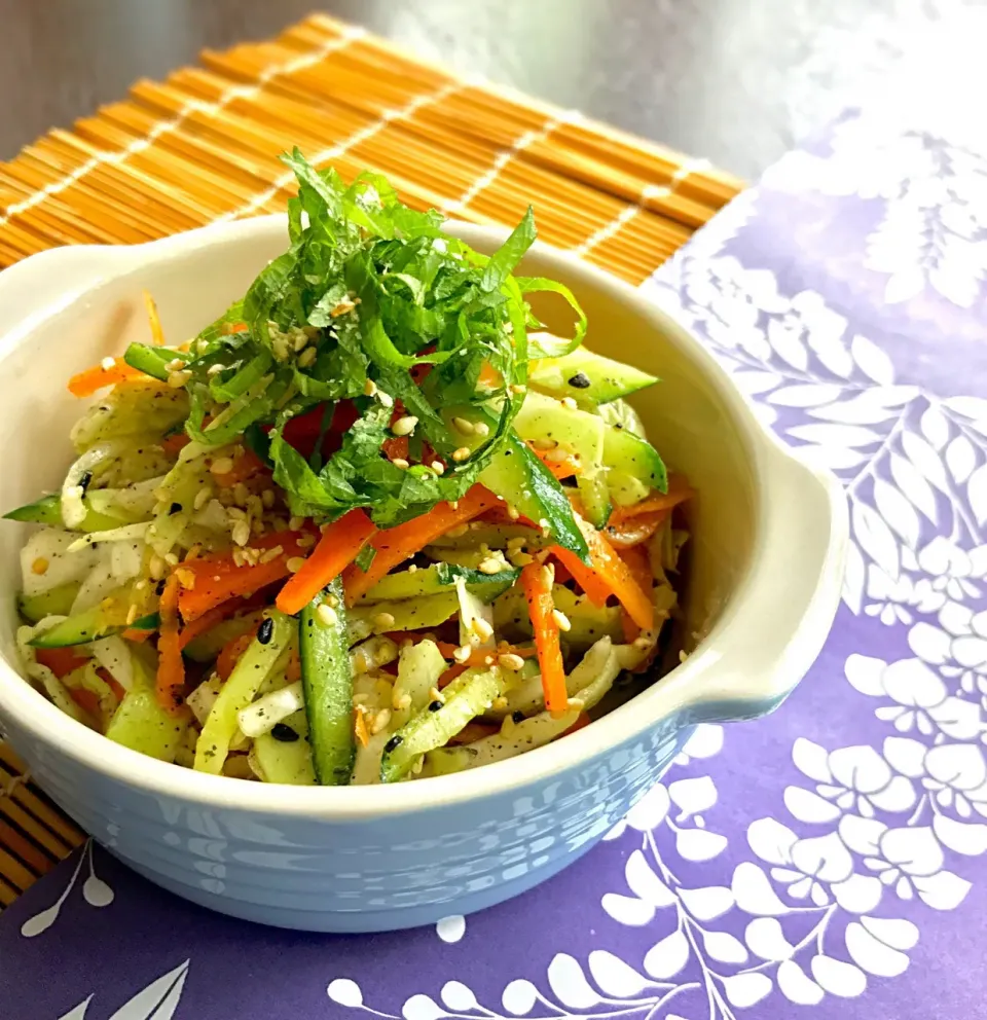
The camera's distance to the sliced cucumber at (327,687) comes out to 0.298 m.
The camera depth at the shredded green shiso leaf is 0.299 m.
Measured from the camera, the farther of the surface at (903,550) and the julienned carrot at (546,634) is the surface at (903,550).
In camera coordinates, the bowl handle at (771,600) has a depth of 0.297 m.
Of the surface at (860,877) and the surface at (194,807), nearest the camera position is the surface at (194,807).
